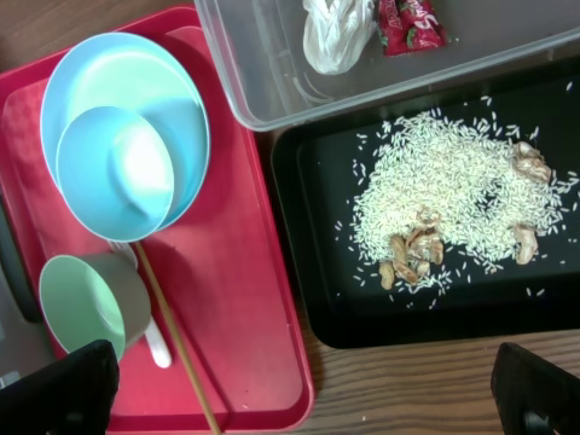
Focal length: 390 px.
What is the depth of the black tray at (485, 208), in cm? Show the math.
Actual size ≈ 19.6 cm
Edges: (474, 83), (496, 333)
Size in pixels = sqrt((496 - 474)^2 + (333 - 83)^2) = 251 px
Distance = focal length * actual size / size in pixels = 390 * 19.6 / 251 = 30.5 cm
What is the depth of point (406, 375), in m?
0.36
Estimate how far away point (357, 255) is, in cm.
34.6
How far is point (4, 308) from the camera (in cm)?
41.2
